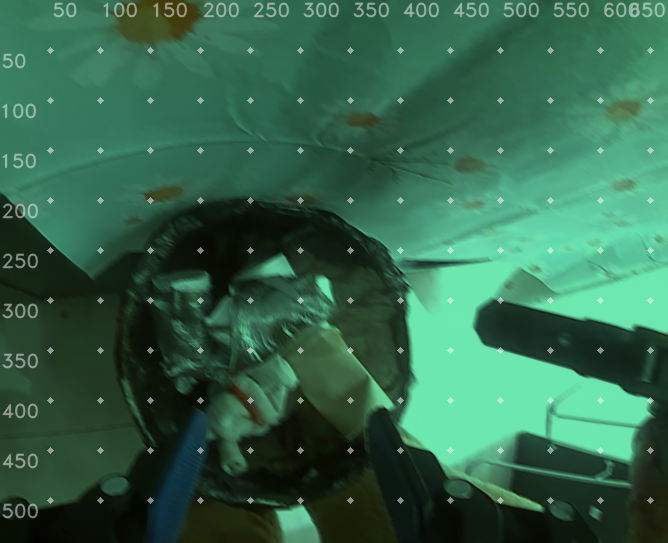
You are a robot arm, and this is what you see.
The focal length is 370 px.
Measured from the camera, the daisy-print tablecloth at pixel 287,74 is 120 millimeters away.
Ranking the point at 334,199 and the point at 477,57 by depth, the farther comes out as the point at 334,199.
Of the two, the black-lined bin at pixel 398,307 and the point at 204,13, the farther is the black-lined bin at pixel 398,307.
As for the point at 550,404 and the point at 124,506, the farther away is the point at 550,404.
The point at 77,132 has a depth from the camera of 111 millimeters.
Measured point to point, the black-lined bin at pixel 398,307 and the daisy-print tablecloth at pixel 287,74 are 235 millimeters apart.
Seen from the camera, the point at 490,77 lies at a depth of 117 millimeters.
